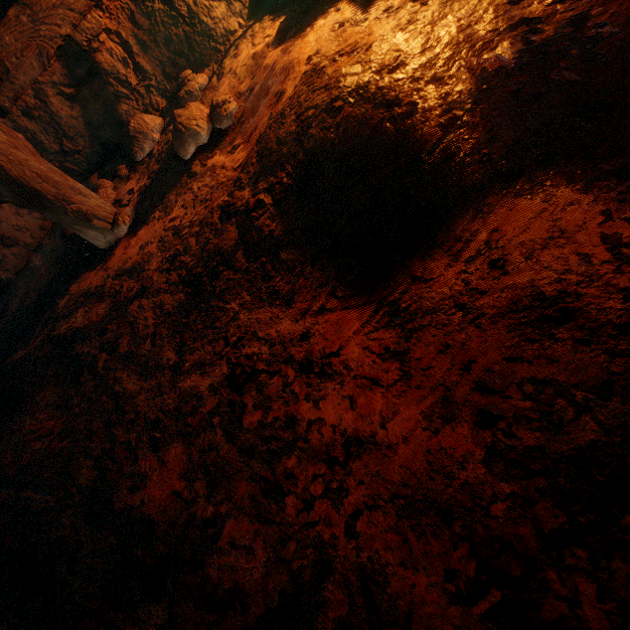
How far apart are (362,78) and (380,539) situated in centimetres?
191

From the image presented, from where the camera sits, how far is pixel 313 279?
1500 millimetres

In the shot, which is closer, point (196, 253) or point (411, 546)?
point (411, 546)

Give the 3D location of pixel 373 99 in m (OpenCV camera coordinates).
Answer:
(0.27, -0.98, 1.46)

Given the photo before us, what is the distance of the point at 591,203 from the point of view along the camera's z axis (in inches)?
39.8

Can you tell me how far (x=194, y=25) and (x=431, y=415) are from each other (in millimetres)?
3516

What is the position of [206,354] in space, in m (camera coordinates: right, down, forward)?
(-0.56, 0.20, 1.62)

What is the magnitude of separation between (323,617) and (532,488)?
694mm

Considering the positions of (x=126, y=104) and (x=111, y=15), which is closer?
(x=111, y=15)

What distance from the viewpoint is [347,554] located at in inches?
38.1

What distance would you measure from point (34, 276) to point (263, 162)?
253cm

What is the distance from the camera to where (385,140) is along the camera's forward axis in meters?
1.42

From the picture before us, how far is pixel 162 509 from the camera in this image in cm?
130

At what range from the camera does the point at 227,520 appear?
1.15m

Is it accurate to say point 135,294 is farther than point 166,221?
No

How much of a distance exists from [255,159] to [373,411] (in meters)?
1.69

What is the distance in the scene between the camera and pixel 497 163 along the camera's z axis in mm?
1176

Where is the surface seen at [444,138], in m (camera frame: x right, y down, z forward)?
(0.52, -0.70, 1.27)

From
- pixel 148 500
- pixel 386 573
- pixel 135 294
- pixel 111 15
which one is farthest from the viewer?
pixel 111 15

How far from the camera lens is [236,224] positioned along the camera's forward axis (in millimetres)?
1888

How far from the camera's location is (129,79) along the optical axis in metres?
2.81

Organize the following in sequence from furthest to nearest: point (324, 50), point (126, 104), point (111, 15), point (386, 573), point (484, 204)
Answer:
point (126, 104)
point (111, 15)
point (324, 50)
point (484, 204)
point (386, 573)

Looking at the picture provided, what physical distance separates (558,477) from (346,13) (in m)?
2.48
